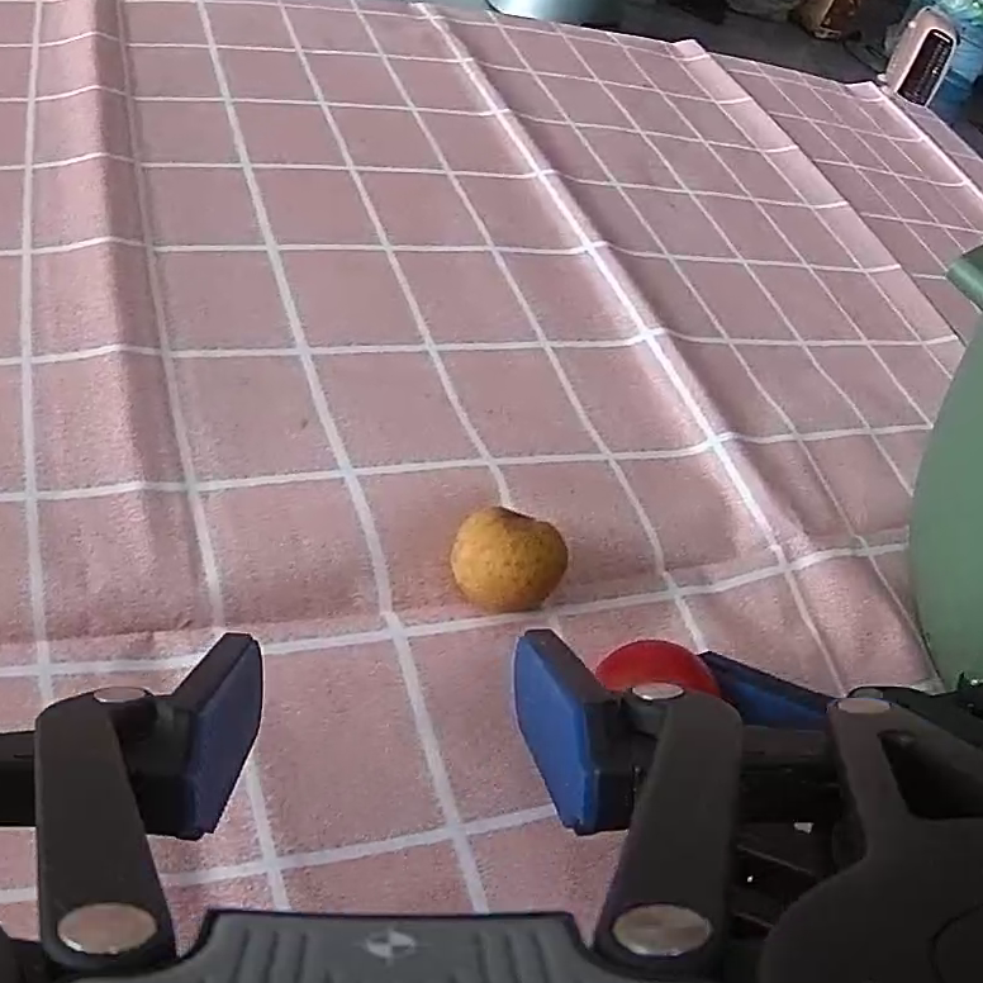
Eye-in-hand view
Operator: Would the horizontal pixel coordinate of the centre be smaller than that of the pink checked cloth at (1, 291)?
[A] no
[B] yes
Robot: A
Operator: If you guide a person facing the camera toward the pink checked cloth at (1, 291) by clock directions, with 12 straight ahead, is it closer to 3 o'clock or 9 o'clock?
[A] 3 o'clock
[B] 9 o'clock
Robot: A
